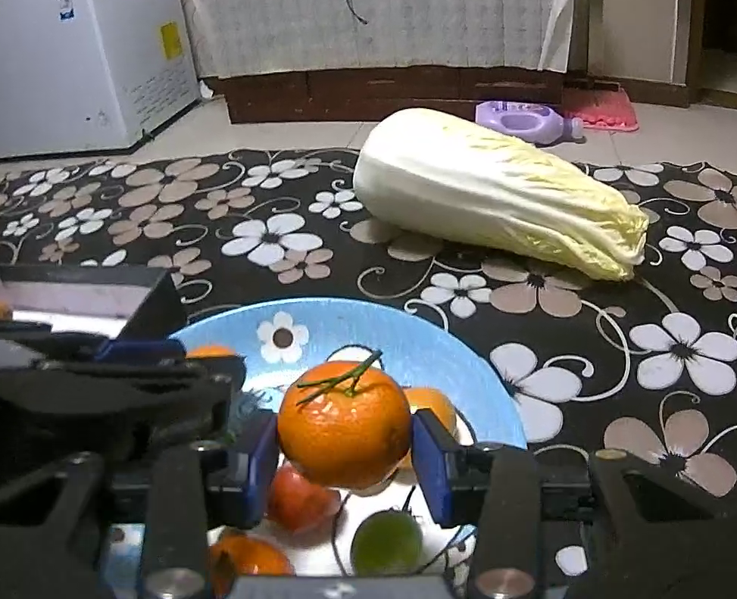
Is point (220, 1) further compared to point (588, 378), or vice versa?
point (220, 1)

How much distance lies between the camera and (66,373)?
0.148 m

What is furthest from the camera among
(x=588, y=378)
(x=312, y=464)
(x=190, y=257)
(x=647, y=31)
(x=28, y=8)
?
(x=647, y=31)

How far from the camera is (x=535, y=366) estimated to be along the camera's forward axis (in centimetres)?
29.7

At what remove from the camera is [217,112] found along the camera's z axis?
209.1 centimetres

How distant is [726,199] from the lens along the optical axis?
1.360ft

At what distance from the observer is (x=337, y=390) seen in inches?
5.41

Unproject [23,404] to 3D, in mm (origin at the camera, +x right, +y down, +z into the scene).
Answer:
(-86, 27, 121)

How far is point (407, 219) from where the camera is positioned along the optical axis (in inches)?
15.08

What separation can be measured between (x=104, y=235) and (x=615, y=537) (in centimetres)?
48.4

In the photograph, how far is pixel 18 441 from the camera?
0.401ft

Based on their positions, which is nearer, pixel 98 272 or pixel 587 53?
pixel 98 272

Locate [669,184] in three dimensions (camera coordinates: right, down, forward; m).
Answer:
(0.268, -0.100, 0.441)

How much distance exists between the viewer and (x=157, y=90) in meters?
1.941

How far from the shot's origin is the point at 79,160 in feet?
6.221

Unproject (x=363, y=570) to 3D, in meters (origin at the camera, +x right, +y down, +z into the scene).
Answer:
(-0.001, 0.102, 0.195)

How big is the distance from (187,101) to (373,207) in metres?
2.050

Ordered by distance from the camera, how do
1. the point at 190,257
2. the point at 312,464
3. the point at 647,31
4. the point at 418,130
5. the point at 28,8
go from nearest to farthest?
the point at 312,464, the point at 418,130, the point at 190,257, the point at 28,8, the point at 647,31

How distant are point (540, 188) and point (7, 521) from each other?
1.085 feet

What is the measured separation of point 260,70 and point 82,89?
64.8cm

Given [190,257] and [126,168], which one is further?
[126,168]

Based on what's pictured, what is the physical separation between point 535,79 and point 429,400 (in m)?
1.589

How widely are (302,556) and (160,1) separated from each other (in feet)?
7.182
